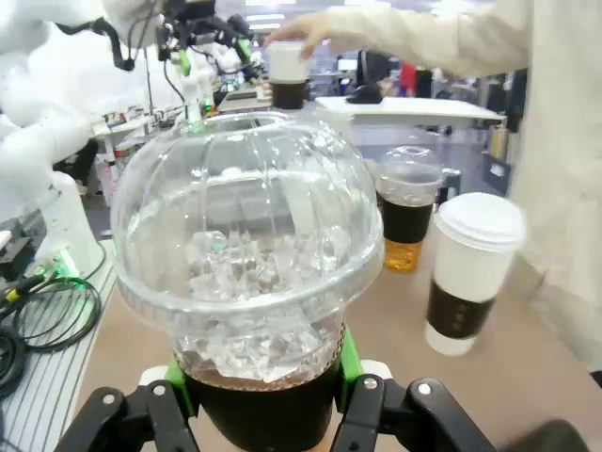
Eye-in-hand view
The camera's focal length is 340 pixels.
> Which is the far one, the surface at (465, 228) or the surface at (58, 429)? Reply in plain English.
The surface at (58, 429) is further away.
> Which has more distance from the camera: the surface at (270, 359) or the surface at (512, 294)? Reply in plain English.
The surface at (512, 294), I'd say.
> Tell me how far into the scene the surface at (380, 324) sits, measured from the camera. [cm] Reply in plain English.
The camera is 40.0cm from the surface at (380, 324).
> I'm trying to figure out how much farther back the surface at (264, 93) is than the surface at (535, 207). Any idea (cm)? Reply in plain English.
Looks like 188.5cm.
